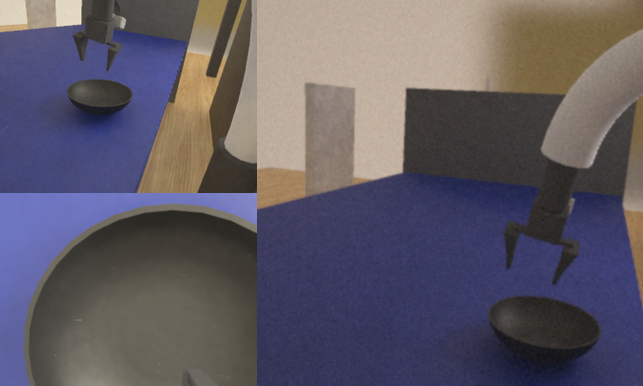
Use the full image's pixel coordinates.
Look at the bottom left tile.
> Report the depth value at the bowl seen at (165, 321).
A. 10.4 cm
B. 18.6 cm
B
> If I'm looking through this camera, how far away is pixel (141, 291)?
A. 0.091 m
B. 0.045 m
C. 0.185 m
C
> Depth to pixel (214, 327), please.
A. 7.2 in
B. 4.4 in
A
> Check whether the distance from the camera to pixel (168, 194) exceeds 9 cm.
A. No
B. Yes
B
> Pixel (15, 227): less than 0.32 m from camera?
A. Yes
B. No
A
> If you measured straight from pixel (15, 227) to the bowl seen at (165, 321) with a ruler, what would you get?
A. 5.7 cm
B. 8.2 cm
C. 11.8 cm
C
